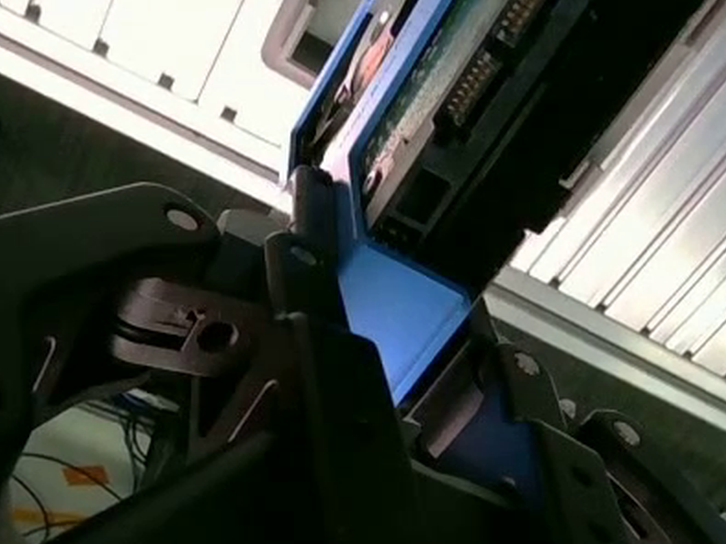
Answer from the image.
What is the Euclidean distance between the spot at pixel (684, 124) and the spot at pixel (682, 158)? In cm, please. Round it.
2 cm
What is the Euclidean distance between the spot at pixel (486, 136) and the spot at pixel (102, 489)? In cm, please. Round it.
153 cm
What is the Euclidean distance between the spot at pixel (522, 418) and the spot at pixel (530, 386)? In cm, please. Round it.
1 cm
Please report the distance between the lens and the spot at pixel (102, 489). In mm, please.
1461 mm
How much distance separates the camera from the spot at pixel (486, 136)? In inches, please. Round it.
5 in
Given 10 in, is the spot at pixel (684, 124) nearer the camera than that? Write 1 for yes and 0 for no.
0
